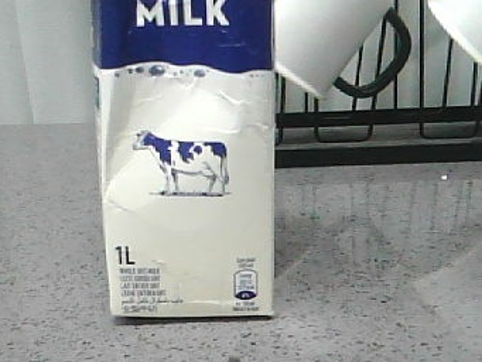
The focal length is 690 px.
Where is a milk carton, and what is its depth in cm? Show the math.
Position in the image: (184, 79)
Opposite edges: (97, 142), (271, 139)
Apparent size = √((271 − 97)² + (142 − 139)²) = 174 px
Real size ≈ 7.1 cm
Depth = focal length × real size / apparent size = 690 × 7.1 / 174 = 28.2 cm
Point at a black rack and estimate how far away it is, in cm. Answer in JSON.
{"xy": [392, 127], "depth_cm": 63.1}
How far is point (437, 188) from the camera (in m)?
0.484
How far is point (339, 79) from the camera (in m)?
0.516
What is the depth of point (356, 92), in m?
0.522
